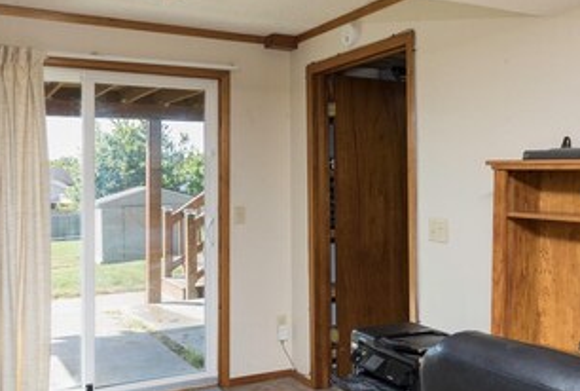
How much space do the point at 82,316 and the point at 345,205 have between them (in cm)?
176

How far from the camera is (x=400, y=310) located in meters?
4.51

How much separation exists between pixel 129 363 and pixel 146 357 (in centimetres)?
12

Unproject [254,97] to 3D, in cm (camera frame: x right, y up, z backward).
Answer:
(-22, 62, -445)

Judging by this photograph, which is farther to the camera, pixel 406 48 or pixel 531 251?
pixel 406 48

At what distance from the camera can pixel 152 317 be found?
426cm

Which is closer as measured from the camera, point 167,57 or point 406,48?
point 406,48

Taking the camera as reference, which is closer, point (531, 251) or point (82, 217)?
point (531, 251)

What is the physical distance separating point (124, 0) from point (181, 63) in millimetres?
560

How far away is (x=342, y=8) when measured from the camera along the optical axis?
12.4ft

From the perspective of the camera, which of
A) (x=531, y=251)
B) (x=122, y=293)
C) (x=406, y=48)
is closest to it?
(x=531, y=251)

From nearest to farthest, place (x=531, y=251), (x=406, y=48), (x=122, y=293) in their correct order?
1. (x=531, y=251)
2. (x=406, y=48)
3. (x=122, y=293)

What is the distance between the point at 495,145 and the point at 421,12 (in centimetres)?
84

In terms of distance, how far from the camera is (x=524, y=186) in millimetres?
2578

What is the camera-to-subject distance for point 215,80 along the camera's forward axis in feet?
14.3

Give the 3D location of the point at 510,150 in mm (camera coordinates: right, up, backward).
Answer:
(936, 183, -2854)

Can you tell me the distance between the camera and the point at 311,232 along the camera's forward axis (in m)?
4.26

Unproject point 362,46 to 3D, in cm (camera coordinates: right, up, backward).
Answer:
(41, 81, -382)

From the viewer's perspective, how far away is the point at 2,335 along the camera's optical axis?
3.52 meters

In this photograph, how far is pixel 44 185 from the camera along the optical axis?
3.67 metres

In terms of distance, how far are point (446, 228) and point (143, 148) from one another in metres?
1.96

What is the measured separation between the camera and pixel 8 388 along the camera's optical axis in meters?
3.52

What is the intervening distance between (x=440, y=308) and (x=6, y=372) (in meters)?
2.29
